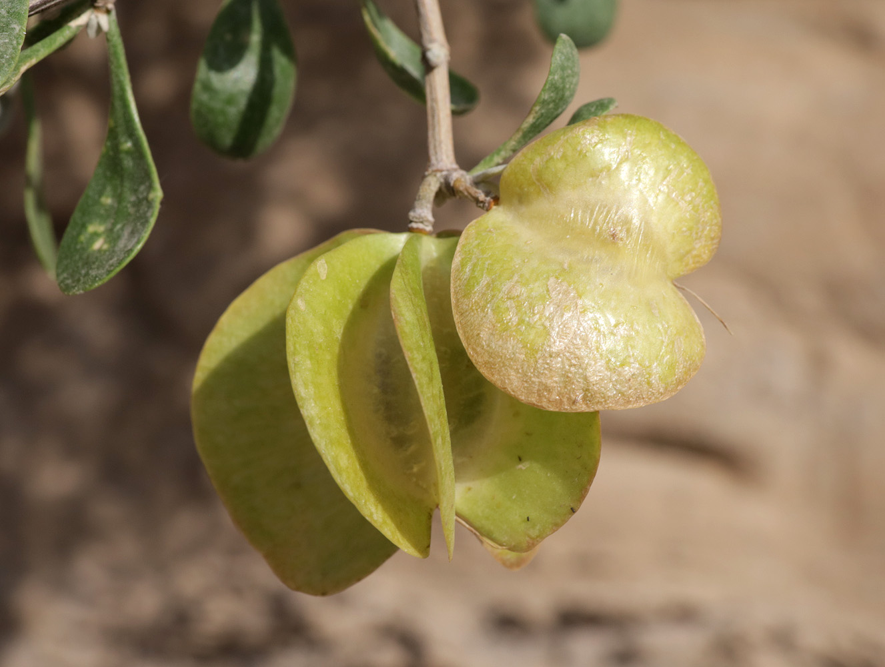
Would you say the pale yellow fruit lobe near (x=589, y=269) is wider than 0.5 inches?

yes

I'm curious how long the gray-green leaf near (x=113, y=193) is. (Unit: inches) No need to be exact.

close to 1 inch

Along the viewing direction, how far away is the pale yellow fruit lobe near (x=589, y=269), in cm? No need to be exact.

It's 10 centimetres away.

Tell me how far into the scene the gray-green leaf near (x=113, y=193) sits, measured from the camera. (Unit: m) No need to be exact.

I'd estimate 0.12 metres.

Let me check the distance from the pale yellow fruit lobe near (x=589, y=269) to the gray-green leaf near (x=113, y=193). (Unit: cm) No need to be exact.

Around 5 centimetres.

